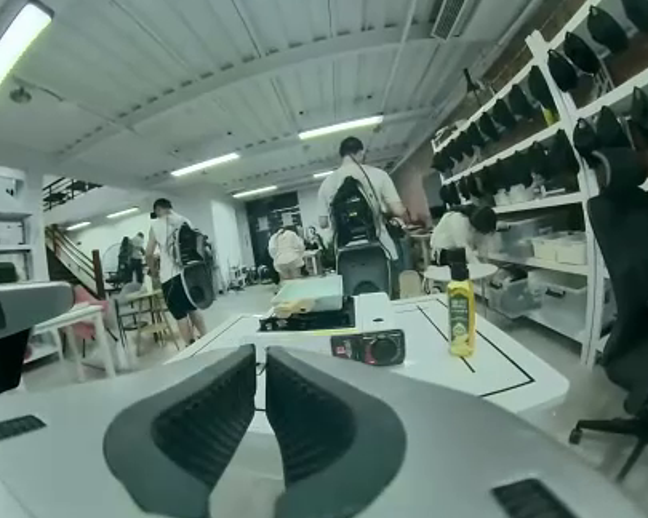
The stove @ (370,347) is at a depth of 1.7 feet.
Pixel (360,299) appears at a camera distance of 2.5 feet.
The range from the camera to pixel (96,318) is 4.7 feet.
